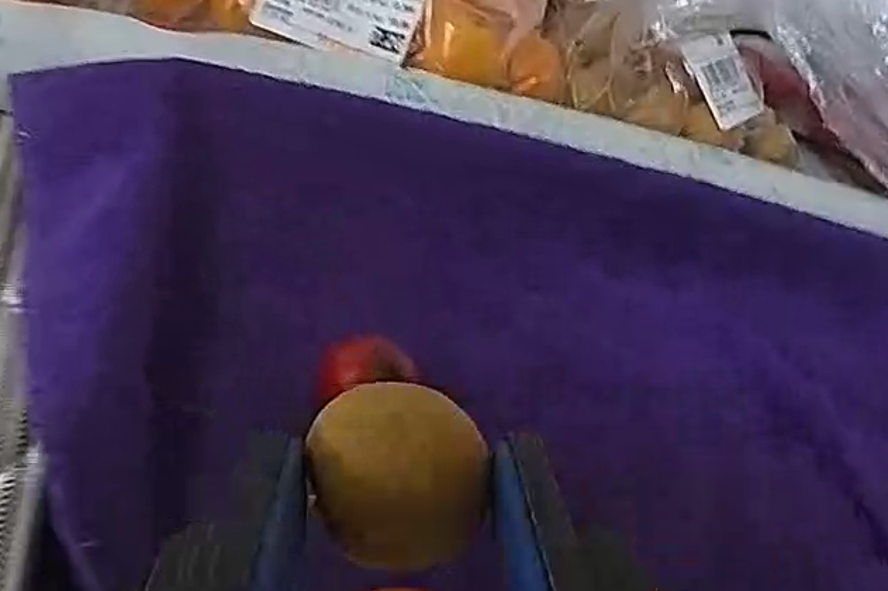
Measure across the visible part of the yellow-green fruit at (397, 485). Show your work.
Physical size ~ 2.7 cm
Edges: (397, 383), (397, 569)
Size in the image = 569 - 383 = 186 px
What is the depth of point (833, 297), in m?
0.28
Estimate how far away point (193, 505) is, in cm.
17.1
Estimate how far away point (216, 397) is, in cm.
19.2
